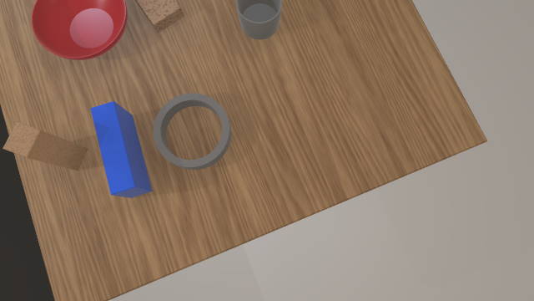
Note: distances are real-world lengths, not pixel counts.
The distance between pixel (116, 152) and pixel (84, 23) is 215 mm.
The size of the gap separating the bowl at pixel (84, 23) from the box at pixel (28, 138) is 99 mm.
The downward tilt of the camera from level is 79°.
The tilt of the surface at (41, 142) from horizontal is 90°.
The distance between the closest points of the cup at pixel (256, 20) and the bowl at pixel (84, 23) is 142 mm.
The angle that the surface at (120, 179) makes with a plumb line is 90°.
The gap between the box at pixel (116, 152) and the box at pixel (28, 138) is 37 mm.
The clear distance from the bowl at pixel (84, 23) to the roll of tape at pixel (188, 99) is 103 mm.
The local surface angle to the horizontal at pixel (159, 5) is 0°.
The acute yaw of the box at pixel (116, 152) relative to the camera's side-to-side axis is 72°.
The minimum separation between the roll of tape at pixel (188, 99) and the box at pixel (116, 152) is 24 mm.
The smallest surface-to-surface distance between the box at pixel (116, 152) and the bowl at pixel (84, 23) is 77 mm.
